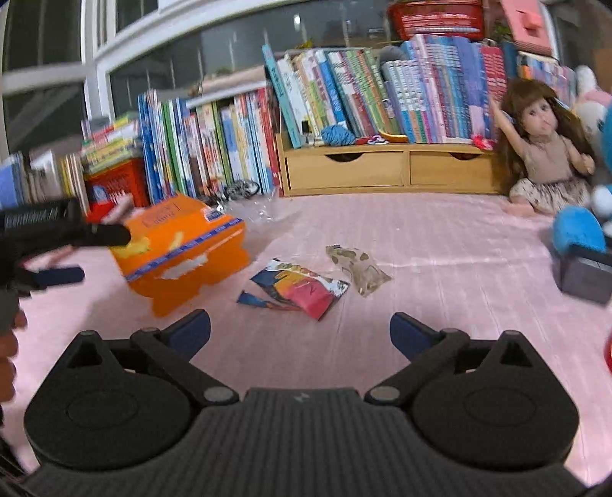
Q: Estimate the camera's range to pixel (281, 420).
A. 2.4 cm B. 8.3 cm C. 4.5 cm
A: C. 4.5 cm
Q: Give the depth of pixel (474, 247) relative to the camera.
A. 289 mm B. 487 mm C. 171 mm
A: A. 289 mm
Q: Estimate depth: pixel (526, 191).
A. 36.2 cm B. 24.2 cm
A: A. 36.2 cm
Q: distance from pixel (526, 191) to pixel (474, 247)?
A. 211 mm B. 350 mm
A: A. 211 mm
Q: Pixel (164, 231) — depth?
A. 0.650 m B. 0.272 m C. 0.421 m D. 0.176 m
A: B. 0.272 m
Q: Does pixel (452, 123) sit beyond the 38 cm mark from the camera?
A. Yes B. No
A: A. Yes
